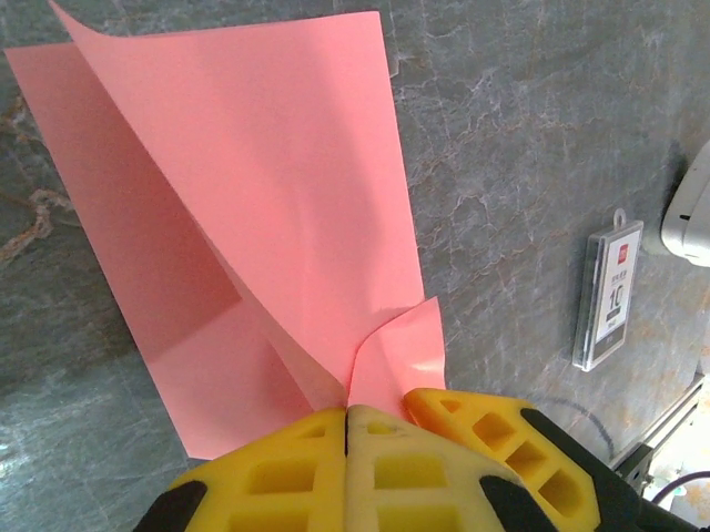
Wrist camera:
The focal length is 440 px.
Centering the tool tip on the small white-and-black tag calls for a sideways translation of 6.1 inches to the right.
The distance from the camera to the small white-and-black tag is 10.5 inches.
